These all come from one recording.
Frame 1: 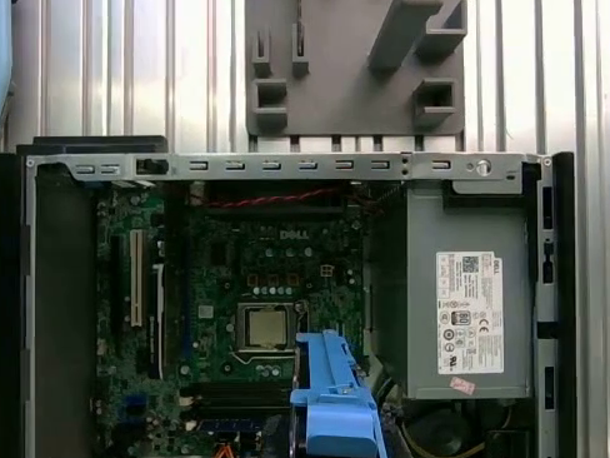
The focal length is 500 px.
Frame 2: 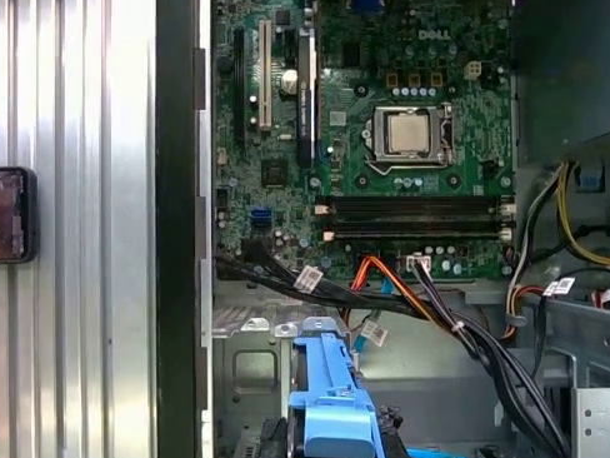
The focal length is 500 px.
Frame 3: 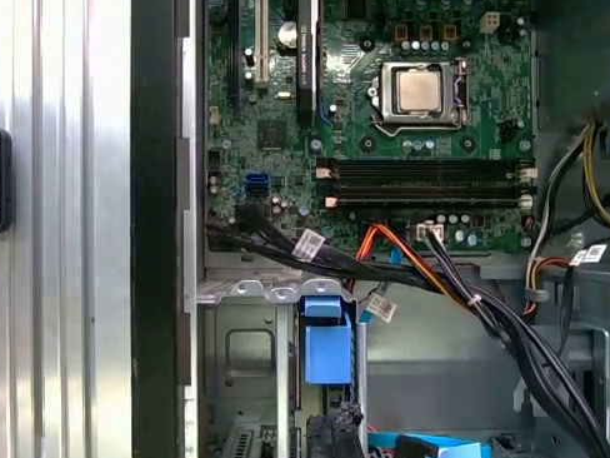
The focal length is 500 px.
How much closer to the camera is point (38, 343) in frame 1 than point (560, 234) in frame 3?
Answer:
7.6 cm
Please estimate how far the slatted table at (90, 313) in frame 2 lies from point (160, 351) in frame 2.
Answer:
Around 20.5 cm
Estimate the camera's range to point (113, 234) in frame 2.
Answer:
Around 41.5 cm
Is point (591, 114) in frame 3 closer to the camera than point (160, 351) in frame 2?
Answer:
No
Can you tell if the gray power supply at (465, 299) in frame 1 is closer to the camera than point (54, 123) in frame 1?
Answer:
Yes
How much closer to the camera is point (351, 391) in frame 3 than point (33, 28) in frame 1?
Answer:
24.3 cm
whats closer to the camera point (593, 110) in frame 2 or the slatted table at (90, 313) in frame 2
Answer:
Point (593, 110) in frame 2
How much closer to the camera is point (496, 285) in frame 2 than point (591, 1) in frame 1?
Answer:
7.7 cm
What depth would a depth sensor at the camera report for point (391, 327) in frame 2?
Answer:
Around 41.7 cm
